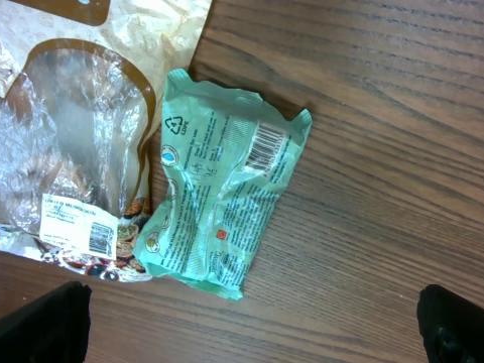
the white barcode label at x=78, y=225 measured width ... 4.9 centimetres.
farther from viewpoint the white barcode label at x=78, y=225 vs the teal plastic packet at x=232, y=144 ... The white barcode label.
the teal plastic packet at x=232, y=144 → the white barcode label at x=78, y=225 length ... 11.9 centimetres.
